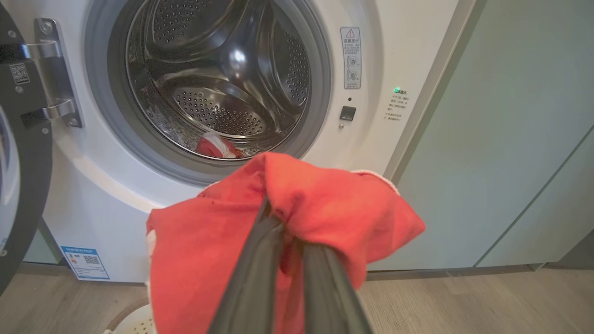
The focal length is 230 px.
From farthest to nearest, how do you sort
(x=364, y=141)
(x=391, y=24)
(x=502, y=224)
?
1. (x=502, y=224)
2. (x=364, y=141)
3. (x=391, y=24)

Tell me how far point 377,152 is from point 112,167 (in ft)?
1.414

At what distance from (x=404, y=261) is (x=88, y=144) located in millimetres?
706

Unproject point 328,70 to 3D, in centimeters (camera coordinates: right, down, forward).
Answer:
(4.5, -12.5, 31.6)

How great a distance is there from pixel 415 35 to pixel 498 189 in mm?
415

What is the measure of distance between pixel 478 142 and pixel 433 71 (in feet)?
0.600

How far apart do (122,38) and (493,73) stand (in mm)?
525

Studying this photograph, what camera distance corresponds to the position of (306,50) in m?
0.300

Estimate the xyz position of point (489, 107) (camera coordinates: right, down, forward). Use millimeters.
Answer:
(322, -89, 368)

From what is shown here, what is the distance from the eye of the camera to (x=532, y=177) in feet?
1.583

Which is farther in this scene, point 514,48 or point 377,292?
point 377,292

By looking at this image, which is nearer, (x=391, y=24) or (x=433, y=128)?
(x=391, y=24)

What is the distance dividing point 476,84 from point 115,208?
0.625 metres

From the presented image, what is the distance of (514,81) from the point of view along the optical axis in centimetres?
34.9

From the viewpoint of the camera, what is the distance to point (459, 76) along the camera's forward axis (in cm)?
33.2

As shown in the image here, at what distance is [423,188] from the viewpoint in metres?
0.448

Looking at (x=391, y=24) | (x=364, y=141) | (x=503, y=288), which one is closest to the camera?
(x=391, y=24)

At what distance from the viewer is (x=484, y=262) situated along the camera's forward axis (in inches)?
25.85

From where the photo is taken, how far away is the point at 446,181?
44.6 centimetres

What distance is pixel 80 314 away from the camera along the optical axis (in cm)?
45.6

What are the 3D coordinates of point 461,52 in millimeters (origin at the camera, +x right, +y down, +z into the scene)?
(234, -153, 313)

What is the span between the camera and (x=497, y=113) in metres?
0.378

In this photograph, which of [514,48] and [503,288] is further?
[503,288]
